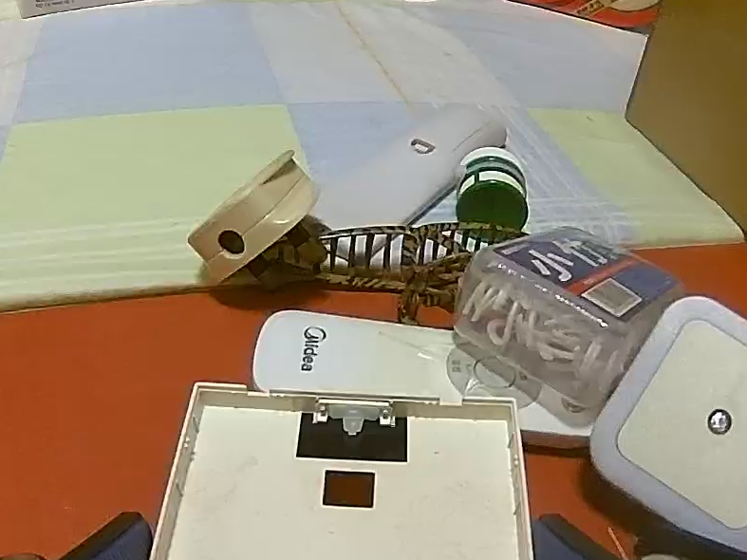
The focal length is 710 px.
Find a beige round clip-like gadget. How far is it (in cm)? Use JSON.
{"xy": [252, 219], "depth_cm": 23.3}
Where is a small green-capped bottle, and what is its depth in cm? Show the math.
Location: (492, 191)
Opposite edges: (460, 181), (528, 195)
Apparent size = sqrt((528 - 460)**2 + (195 - 181)**2) = 69 px
Real size ~ 2.9 cm
Depth = focal length * real size / apparent size = 710 * 2.9 / 69 = 29.8 cm
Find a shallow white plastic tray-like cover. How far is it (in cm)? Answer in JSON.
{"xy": [338, 556], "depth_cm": 15.4}
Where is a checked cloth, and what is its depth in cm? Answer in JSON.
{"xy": [77, 129], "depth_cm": 32.6}
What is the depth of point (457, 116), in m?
0.344
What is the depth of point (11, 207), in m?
0.278
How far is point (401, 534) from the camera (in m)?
0.157
